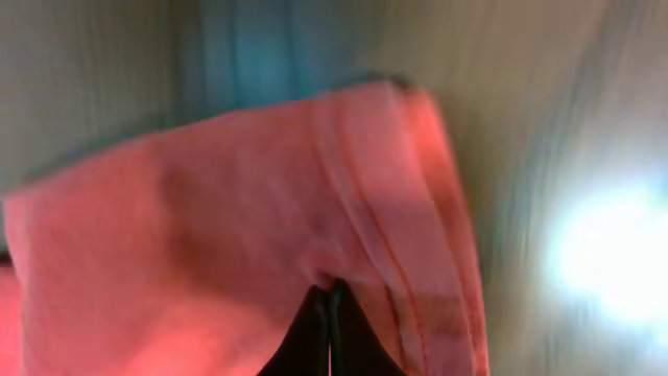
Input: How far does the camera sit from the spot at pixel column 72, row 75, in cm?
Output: 10.3cm.
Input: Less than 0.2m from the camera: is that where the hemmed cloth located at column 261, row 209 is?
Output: Yes.
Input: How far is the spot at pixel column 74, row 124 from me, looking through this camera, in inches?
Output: 4.2in.
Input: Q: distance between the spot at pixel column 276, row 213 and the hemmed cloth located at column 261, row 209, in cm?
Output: 0.4cm.
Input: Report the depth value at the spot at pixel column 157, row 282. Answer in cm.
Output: 10.7cm.
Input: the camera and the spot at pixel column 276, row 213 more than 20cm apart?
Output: No.
